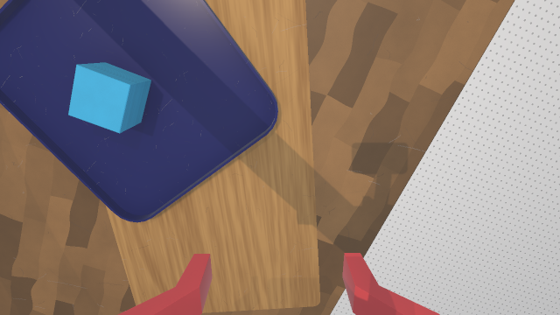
Q1. Estimate how far from the lens the surface at <402, 133> is. Answer in a sentence.
A1. Measured from the camera, the surface at <402, 133> is 34.4 cm away.

Q2. Estimate how far from the lens the tray at <182, 104> is. Answer in a sentence.
A2. Measured from the camera, the tray at <182, 104> is 33.1 cm away.

Q3. Estimate how far from the lens the surface at <353, 100> is. Answer in a sentence.
A3. Measured from the camera, the surface at <353, 100> is 33.2 cm away.

Q4. Estimate how far from the lens the block at <108, 96> is. Answer in a sentence.
A4. Measured from the camera, the block at <108, 96> is 28.1 cm away.

Q5. Estimate how far from the lens the surface at <163, 280> is. Answer in a sentence.
A5. Measured from the camera, the surface at <163, 280> is 41.2 cm away.

Q6. Estimate how far from the lens the surface at <124, 241> is. Answer in a sentence.
A6. Measured from the camera, the surface at <124, 241> is 39.2 cm away.

